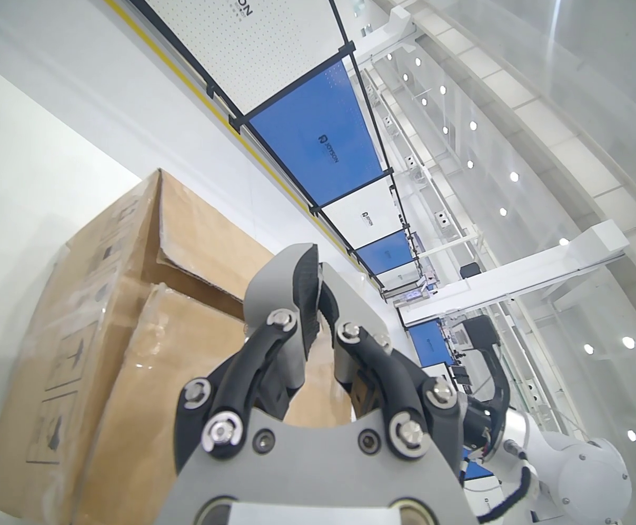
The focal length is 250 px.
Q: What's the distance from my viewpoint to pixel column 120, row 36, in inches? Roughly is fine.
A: I'd say 51 in.
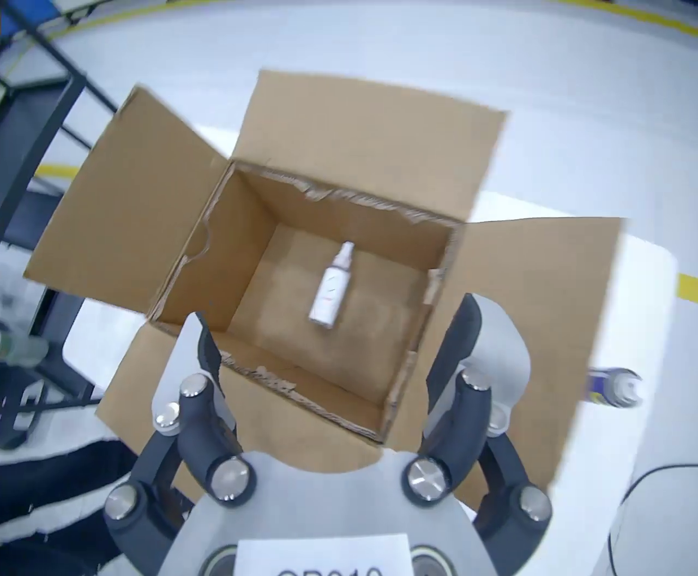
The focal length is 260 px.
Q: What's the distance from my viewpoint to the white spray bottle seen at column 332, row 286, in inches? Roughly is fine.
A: I'd say 16 in.
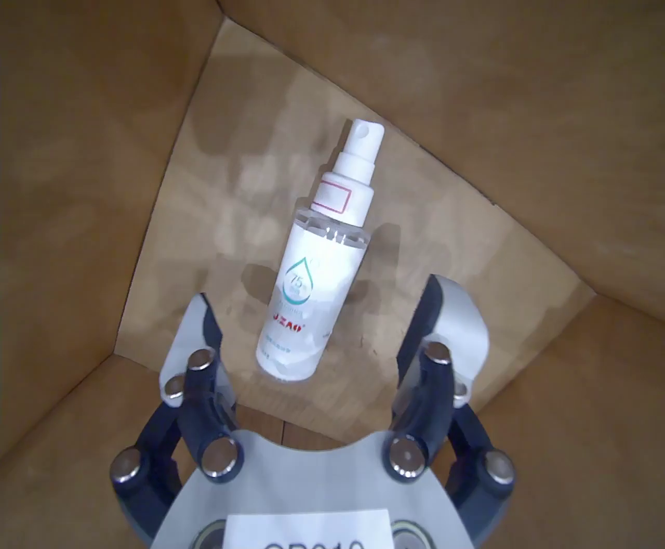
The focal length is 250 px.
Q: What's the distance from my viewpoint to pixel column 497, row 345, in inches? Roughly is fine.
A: I'd say 8 in.
